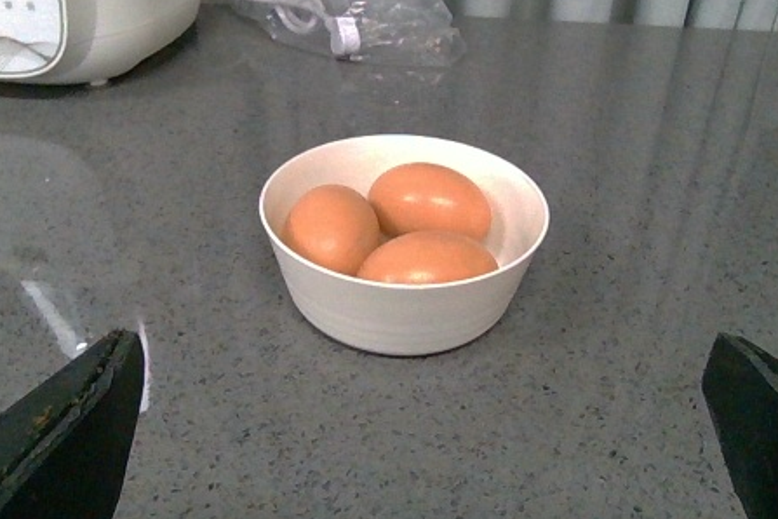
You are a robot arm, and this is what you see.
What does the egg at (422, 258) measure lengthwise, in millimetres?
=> 47 millimetres
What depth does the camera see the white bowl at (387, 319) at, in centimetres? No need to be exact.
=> 25 centimetres
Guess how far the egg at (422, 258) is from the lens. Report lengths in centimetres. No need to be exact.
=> 25 centimetres
